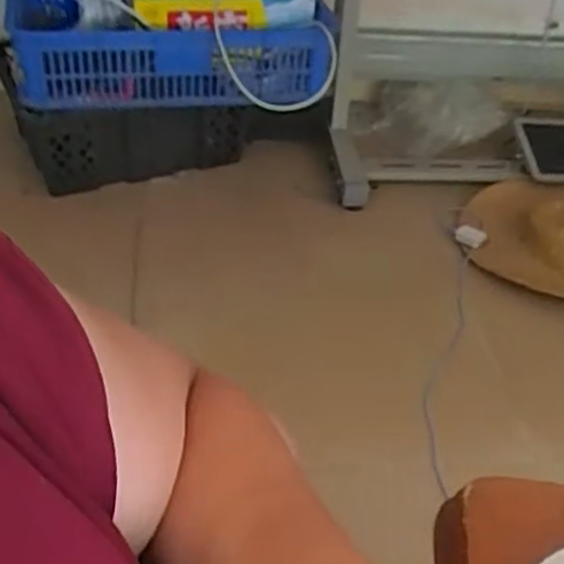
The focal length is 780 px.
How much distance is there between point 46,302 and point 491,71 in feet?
5.725

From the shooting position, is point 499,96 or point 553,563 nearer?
point 553,563

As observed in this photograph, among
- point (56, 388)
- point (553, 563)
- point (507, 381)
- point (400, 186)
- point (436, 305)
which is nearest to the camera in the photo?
point (56, 388)

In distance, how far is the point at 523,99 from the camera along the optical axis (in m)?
1.875

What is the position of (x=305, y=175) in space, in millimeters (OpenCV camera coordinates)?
(49, -220, 1609)

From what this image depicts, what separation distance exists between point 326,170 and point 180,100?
0.344 meters

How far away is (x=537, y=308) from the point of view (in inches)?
54.40

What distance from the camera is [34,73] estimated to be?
1306 millimetres

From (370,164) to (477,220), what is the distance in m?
0.290

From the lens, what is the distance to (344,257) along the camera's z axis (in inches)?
60.48

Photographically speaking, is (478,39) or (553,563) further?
(478,39)

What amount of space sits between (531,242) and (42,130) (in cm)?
90.9

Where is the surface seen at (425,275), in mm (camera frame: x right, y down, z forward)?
(273, -12, 1463)

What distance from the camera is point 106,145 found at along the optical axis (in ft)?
4.731

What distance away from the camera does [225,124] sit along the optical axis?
1.577 metres

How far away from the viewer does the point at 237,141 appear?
160.9cm

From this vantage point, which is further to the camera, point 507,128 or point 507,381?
point 507,128

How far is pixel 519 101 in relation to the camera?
1878 mm

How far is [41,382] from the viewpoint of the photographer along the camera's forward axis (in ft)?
0.913

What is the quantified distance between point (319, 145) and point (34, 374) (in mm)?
1379

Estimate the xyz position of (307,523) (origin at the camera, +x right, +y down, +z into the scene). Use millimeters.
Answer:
(11, 106, 341)

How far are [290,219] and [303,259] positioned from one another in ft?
0.311

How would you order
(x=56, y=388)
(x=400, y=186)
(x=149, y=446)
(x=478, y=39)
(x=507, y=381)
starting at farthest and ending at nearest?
(x=478, y=39) > (x=400, y=186) > (x=507, y=381) > (x=149, y=446) > (x=56, y=388)
